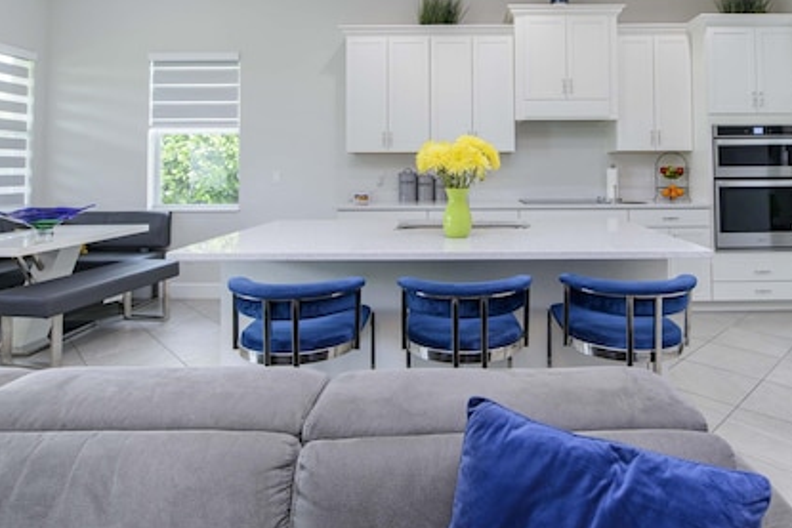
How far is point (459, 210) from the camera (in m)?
2.443
